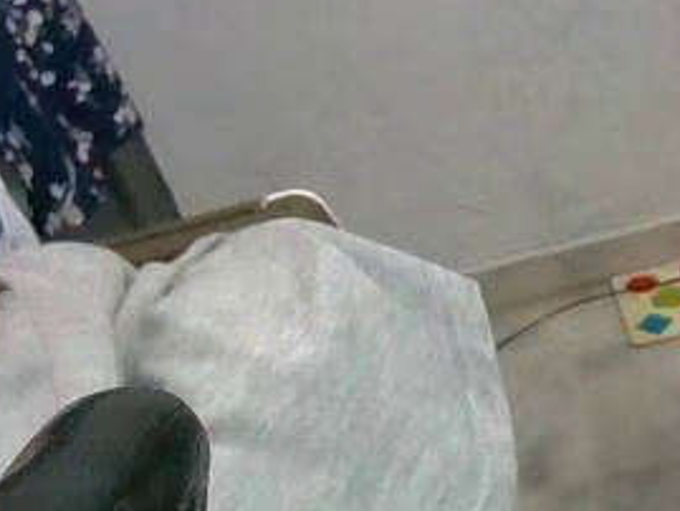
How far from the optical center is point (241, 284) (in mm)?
385

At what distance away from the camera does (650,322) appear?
1.50 meters

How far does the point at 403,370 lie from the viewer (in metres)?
0.38

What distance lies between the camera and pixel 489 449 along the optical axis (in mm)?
386

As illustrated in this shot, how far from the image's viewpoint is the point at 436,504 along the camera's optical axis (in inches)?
13.80

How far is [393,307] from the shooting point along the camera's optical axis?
16.00 inches

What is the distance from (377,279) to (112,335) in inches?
4.80

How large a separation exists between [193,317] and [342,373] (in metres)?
0.05

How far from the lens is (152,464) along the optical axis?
0.09m

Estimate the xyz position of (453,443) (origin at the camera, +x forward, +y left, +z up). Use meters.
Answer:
(0.373, -0.042, -0.069)

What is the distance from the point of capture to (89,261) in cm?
40.3

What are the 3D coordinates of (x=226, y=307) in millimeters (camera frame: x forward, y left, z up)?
(368, 39, -19)

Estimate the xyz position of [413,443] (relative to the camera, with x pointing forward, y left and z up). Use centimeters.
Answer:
(36.0, -2.6, -6.6)

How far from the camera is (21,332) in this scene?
0.32 m
